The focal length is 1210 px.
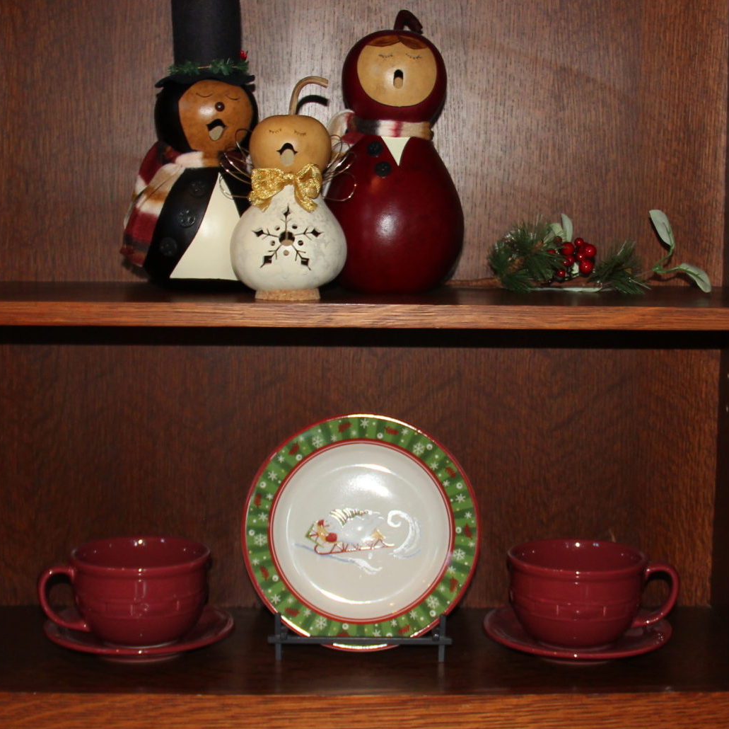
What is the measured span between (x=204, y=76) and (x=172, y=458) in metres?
0.44

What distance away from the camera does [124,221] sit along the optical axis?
1.34 metres

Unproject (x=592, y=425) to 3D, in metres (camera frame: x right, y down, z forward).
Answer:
(0.27, 0.07, 1.40)

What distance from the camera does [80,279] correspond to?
137 cm

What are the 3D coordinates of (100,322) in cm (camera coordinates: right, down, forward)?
(-24, -4, 109)

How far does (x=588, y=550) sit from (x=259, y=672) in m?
0.37

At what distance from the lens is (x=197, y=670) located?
117 centimetres

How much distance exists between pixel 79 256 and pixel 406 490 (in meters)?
0.46

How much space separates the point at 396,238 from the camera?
118 cm

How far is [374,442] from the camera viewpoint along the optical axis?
1.24 metres

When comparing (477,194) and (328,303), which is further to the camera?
(477,194)

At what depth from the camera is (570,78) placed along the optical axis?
1.36 m

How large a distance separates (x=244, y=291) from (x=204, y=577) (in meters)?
0.29

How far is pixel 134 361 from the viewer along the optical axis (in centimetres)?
139

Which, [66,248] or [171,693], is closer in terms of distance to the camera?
[171,693]

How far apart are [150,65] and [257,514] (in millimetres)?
518

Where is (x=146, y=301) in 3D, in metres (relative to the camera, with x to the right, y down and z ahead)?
(-0.20, -0.06, 1.10)

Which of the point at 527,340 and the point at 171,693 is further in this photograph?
the point at 527,340

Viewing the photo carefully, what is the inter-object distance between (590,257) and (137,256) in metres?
0.47

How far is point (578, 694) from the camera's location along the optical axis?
1.11 metres

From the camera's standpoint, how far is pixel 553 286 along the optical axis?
1.24 meters
